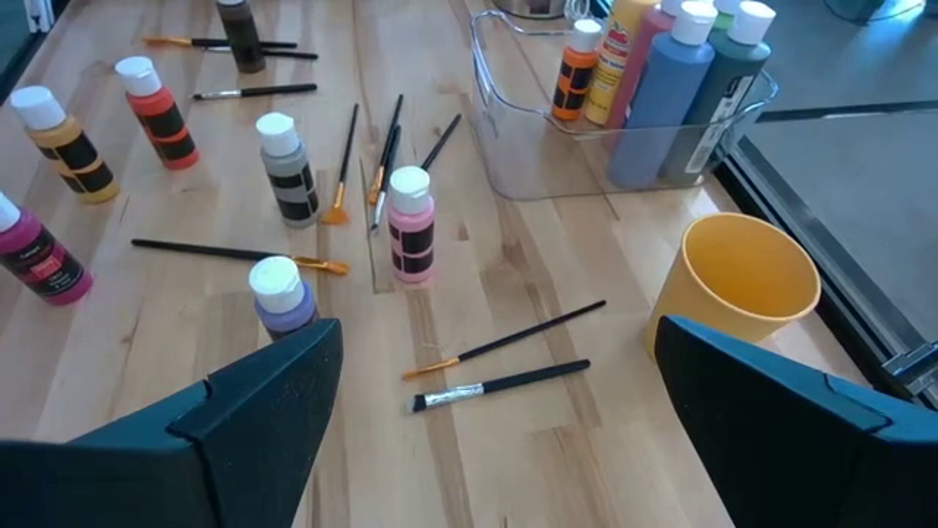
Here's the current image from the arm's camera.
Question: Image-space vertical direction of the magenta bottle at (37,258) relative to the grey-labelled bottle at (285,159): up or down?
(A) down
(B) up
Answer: A

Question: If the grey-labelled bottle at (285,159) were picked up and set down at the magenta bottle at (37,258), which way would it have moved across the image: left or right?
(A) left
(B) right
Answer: A

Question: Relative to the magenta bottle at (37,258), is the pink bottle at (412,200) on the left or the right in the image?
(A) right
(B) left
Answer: A

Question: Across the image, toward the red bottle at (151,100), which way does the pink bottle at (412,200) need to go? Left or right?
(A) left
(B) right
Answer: A

